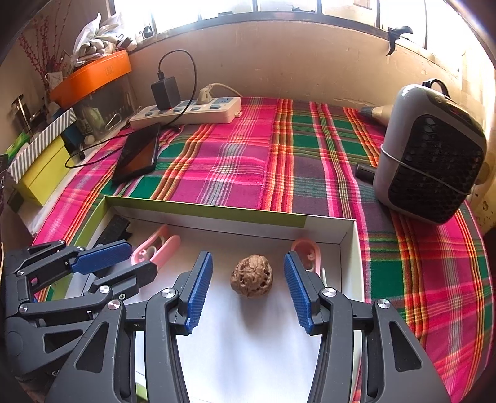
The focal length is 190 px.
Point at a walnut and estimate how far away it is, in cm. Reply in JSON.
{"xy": [252, 274], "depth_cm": 11.4}
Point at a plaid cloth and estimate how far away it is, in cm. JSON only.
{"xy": [288, 156], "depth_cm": 23.1}
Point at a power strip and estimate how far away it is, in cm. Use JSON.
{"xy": [221, 109], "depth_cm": 29.3}
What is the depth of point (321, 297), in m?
0.074
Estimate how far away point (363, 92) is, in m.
0.325
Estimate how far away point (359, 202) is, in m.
0.177
